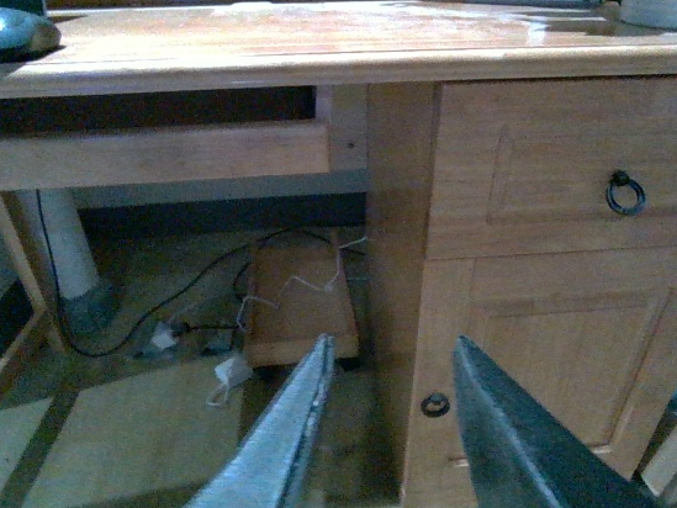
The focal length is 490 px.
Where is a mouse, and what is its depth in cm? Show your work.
Position in the image: (5, 31)
Endpoints: (10, 9), (10, 62)
Span in pixels = 62 − 9 = 53 px
True span ≈ 4.4 cm
Distance = focal length × true span ÷ span in pixels = 490 × 4.4 ÷ 53 = 40.7 cm
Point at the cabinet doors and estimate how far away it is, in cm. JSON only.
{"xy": [570, 225], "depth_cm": 53.1}
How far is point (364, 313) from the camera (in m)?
1.18
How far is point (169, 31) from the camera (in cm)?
56.1
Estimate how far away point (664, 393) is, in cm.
70.8
